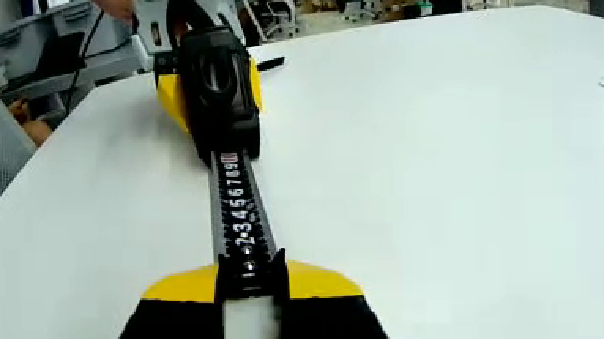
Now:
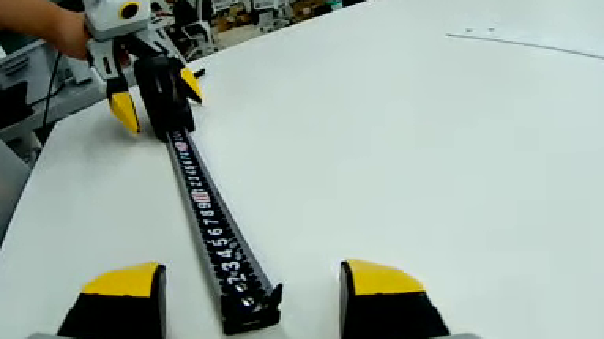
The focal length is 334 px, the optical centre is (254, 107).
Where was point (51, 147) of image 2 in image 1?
[74, 119]
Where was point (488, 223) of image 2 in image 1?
out of view
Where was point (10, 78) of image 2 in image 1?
[69, 25]
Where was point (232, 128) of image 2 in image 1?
[316, 173]
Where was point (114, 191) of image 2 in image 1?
[105, 241]
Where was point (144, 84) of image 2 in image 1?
[189, 72]
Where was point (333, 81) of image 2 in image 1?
[472, 120]
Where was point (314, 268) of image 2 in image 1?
out of view
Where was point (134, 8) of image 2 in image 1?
out of view
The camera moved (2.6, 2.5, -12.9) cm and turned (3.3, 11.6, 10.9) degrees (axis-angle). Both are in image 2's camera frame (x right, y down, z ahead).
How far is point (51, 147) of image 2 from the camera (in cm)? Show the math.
In image 1: (74, 119)
Lens distortion: too large to triangulate
Depth ≈ 44.3 cm
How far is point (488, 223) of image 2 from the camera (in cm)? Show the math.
In image 1: out of view, so can't triangulate
Depth ≈ 12.5 cm
